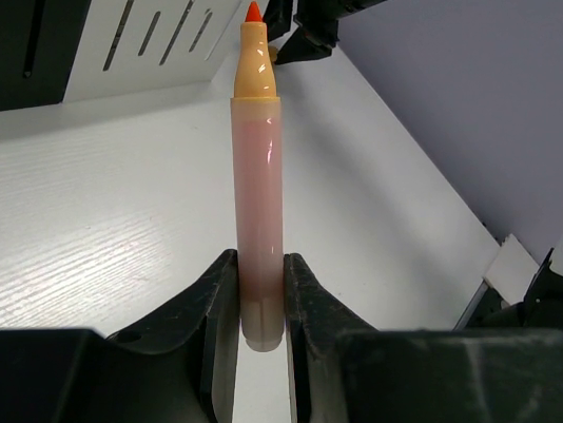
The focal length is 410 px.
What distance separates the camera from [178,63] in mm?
412

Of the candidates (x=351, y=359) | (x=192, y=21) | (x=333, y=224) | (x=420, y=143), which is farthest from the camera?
(x=420, y=143)

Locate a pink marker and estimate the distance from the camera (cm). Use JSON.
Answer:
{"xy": [257, 183], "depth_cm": 11.5}

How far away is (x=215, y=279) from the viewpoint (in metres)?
0.112

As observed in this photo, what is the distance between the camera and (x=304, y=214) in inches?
17.85

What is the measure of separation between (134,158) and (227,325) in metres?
0.314

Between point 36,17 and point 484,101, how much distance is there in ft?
2.155

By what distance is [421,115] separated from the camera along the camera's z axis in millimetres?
760

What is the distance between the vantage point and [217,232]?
14.64 inches

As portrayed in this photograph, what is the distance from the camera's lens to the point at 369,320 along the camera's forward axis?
42.1 cm

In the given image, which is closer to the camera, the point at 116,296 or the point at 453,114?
the point at 116,296

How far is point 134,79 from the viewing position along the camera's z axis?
0.388 metres

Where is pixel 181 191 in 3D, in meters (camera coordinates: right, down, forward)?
(-0.090, -0.018, 0.374)

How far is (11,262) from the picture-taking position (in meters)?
0.264

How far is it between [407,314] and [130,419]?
1.502 feet

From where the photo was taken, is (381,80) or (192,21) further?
(381,80)

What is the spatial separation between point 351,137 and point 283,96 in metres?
0.119

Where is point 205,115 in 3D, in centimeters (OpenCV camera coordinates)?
(-8.3, -10.4, 44.8)
